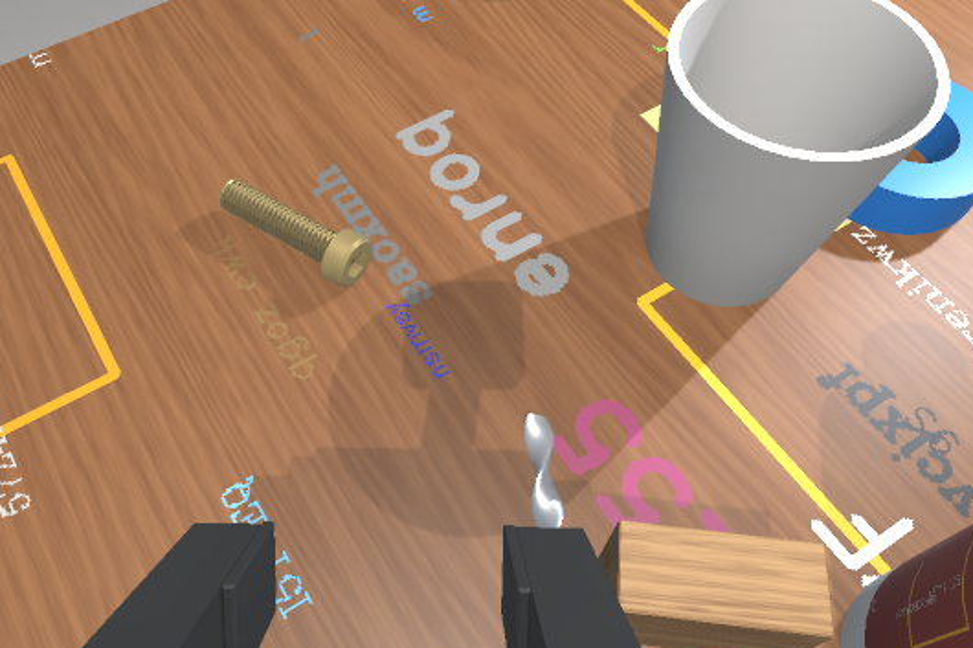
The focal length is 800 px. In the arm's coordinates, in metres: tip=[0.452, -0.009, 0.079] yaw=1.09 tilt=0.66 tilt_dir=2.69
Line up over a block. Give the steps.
Block: pixel (720, 590)
Spot straight below the gripper: (408, 641)
Offset right in the image ~ 0.076 m
Offset up in the image ~ 0.006 m
Image right, in the arm's axes = (cos(yaw), sin(yaw)) = (cos(1.09), sin(1.09)) = (0.462, 0.887)
Image up, in the arm's axes = (-sin(yaw), cos(yaw)) = (-0.887, 0.462)
Move = offset right * image right + offset up * image up = 0.076 * (0.462, 0.887) + 0.006 * (-0.887, 0.462) = (0.030, 0.070) m
New position = tip + move = (0.452, -0.009) + (0.030, 0.070) = (0.482, 0.061) m
Length of the move = sqrt(0.030**2 + 0.070**2) = 0.076 m
Lined up already (within 0.02 m)? 0.076 >= 0.02, so no
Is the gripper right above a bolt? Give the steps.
Bolt: pixel (300, 232)
Spot straight below the gripper: (408, 641)
Offset right in the image ~ -0.040 m
Offset up in the image ~ 0.130 m
Image right, in the arm's axes = (cos(yaw), sin(yaw)) = (cos(1.09), sin(1.09)) = (0.462, 0.887)
Image up, in the arm's axes = (-sin(yaw), cos(yaw)) = (-0.887, 0.462)
Move = offset right * image right + offset up * image up = -0.040 * (0.462, 0.887) + 0.130 * (-0.887, 0.462) = (-0.134, 0.025) m
New position = tip + move = (0.452, -0.009) + (-0.134, 0.025) = (0.318, 0.016) m
Length of the move = sqrt((-0.134)**2 + 0.025**2) = 0.136 m
Lined up (within 0.02 m)? 0.136 >= 0.02, so no
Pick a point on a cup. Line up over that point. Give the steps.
Cup: pixel (784, 92)
Spot straight below the gripper: (408, 641)
Offset right in the image ~ 0.117 m
Offset up in the image ~ 0.161 m
Image right, in the arm's axes = (cos(yaw), sin(yaw)) = (cos(1.09), sin(1.09)) = (0.462, 0.887)
Image up, in the arm's axes = (-sin(yaw), cos(yaw)) = (-0.887, 0.462)
Move = offset right * image right + offset up * image up = 0.117 * (0.462, 0.887) + 0.161 * (-0.887, 0.462) = (-0.089, 0.178) m
New position = tip + move = (0.452, -0.009) + (-0.089, 0.178) = (0.363, 0.169) m
Length of the move = sqrt((-0.089)**2 + 0.178**2) = 0.199 m
Lined up already (within 0.02 m)? 0.199 >= 0.02, so no
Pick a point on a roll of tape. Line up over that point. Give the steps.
Roll of tape: pixel (944, 182)
Spot straight below the gripper: (408, 641)
Offset right in the image ~ 0.178 m
Offset up in the image ~ 0.148 m
Image right, in the arm's axes = (cos(yaw), sin(yaw)) = (cos(1.09), sin(1.09)) = (0.462, 0.887)
Image up, in the arm's axes = (-sin(yaw), cos(yaw)) = (-0.887, 0.462)
Move = offset right * image right + offset up * image up = 0.178 * (0.462, 0.887) + 0.148 * (-0.887, 0.462) = (-0.049, 0.226) m
New position = tip + move = (0.452, -0.009) + (-0.049, 0.226) = (0.403, 0.217) m
Length of the move = sqrt((-0.049)**2 + 0.226**2) = 0.231 m
Lined up already (within 0.02 m)? 0.231 >= 0.02, so no
